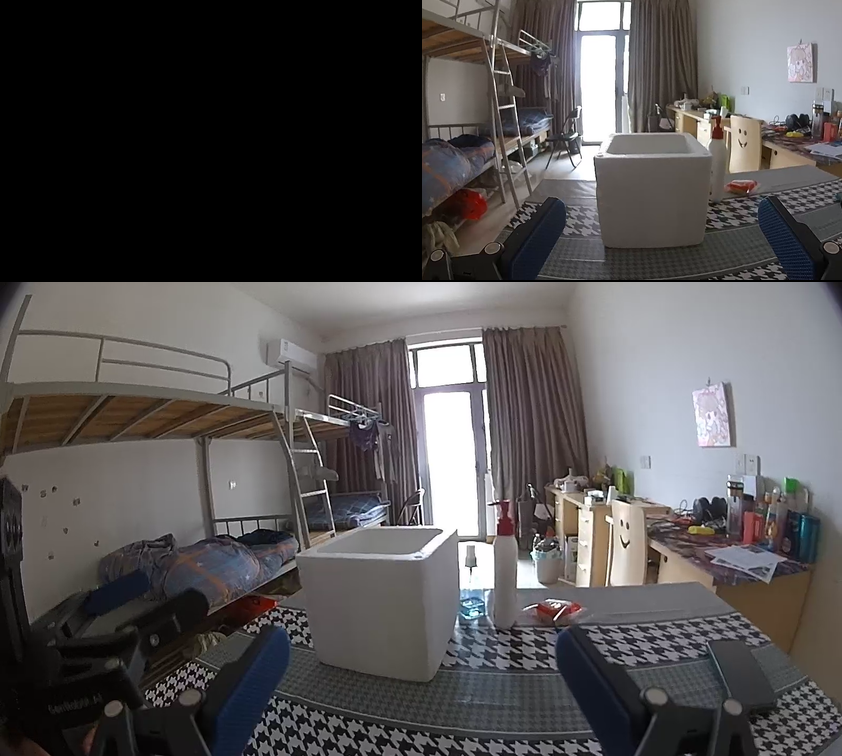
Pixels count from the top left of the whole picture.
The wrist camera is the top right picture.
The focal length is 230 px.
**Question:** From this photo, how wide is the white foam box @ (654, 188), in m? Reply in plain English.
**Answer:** The width across the white foam box @ (654, 188) works out to 0.169 meters.

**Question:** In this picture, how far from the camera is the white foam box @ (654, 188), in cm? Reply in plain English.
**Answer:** The camera is separated from the white foam box @ (654, 188) by 32.7 centimeters.

